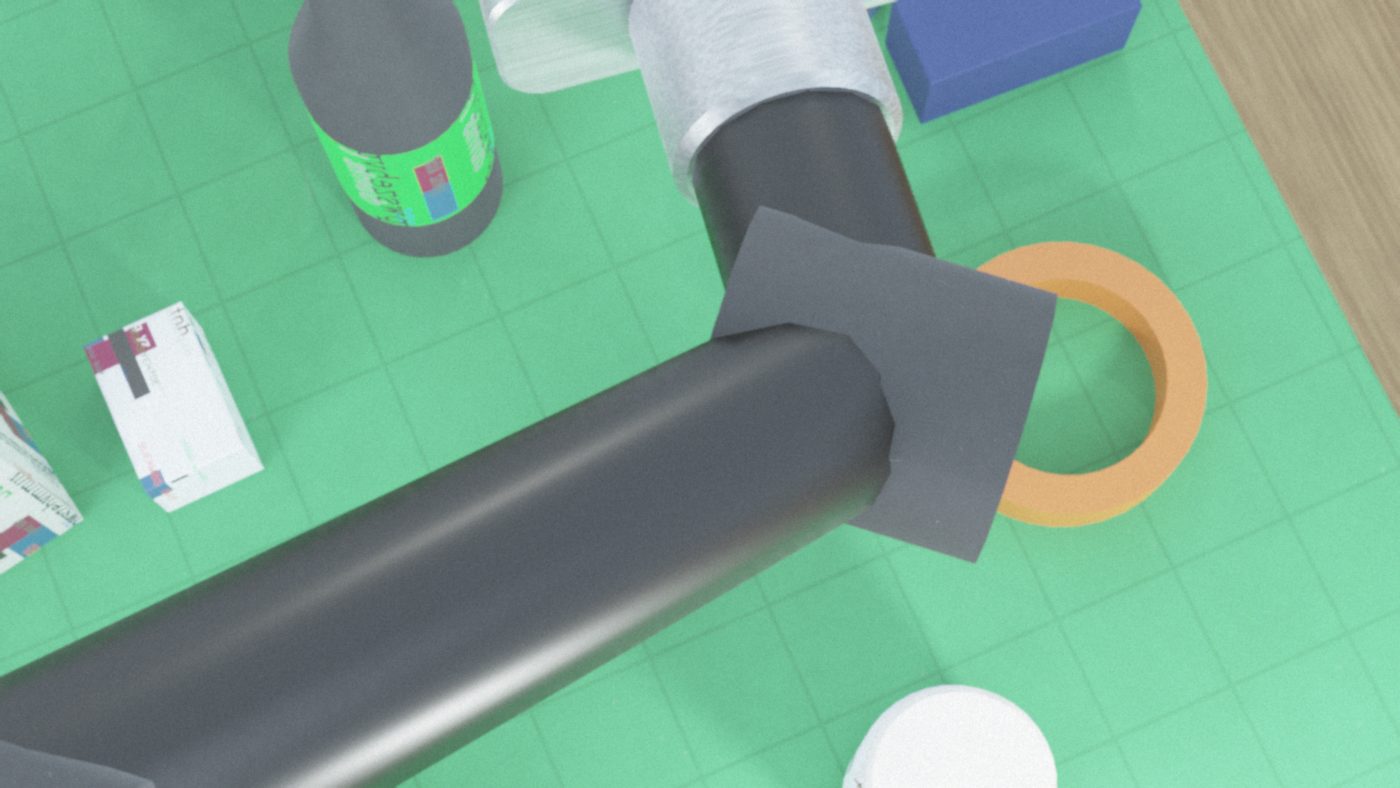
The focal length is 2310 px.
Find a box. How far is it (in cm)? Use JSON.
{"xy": [172, 407], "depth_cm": 84.8}
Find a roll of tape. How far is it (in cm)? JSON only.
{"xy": [1166, 359], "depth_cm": 86.4}
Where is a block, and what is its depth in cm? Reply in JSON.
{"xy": [996, 45], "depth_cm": 87.5}
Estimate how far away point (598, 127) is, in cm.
91.4
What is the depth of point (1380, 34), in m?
1.836
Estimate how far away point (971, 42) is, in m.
0.876
